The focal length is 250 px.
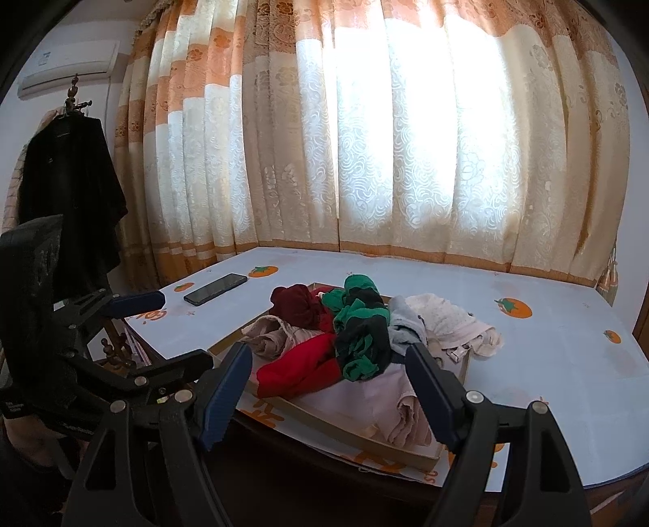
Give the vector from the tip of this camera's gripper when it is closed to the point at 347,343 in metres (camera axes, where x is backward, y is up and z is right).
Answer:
(-0.106, -0.025, 0.018)

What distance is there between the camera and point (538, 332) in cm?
30.2

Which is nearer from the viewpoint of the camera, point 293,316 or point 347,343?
point 347,343

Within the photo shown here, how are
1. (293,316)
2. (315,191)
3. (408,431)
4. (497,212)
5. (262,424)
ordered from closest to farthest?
1. (408,431)
2. (262,424)
3. (293,316)
4. (497,212)
5. (315,191)

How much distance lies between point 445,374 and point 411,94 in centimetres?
62.7

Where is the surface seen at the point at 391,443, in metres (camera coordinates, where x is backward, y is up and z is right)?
(-0.180, -0.144, 0.056)

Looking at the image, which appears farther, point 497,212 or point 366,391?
point 497,212

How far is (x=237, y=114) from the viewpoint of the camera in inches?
26.92

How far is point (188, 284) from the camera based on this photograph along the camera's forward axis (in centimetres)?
60.1

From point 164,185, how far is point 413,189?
1.145m

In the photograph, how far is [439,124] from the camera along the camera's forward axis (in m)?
0.466

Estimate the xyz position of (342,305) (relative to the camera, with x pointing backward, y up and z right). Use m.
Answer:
(-0.294, -0.030, 0.018)

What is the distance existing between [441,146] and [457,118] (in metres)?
0.085

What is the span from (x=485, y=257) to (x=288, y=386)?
0.577m

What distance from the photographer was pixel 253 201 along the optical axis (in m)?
0.826

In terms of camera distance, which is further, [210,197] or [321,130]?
[210,197]

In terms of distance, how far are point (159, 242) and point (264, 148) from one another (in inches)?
37.48

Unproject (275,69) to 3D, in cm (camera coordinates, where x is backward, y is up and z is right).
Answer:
(-55.9, 65.7, -16.2)

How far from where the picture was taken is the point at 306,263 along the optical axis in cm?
69.1

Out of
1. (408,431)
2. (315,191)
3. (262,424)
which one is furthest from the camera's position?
(315,191)

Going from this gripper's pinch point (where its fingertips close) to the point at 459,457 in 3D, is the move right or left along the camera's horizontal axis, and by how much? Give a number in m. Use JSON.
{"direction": "right", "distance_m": 0.036}

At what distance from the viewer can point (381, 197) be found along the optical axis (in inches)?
24.77

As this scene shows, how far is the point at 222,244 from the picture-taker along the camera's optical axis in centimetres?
91.6

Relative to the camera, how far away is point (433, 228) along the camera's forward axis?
60.1 centimetres

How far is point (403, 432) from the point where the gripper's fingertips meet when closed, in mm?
119

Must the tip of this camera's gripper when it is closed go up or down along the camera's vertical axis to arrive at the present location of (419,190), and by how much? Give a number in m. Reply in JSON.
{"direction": "up", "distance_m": 0.260}

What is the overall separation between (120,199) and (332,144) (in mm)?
1012
